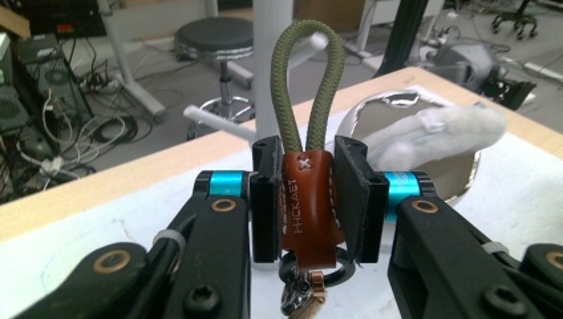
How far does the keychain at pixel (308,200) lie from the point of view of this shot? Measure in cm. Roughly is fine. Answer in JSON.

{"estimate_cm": 10}

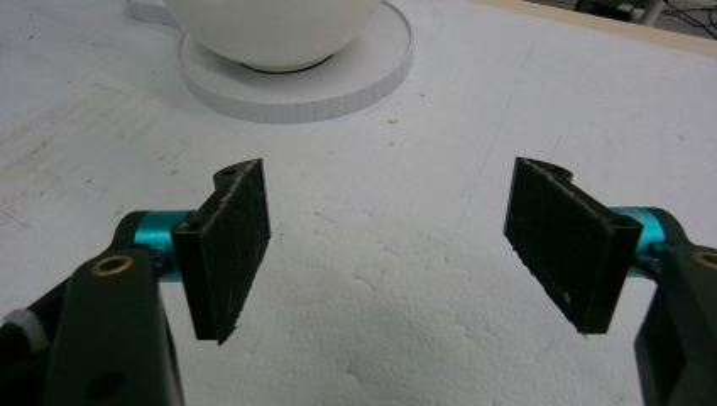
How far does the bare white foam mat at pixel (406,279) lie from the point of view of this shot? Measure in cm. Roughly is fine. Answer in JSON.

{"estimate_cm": 16}

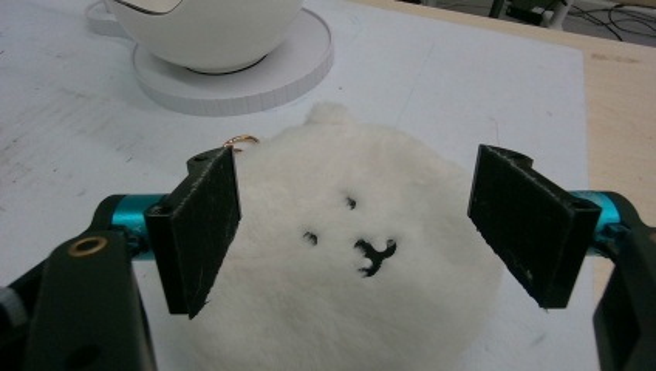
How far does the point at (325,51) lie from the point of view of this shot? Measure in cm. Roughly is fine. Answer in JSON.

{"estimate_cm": 28}

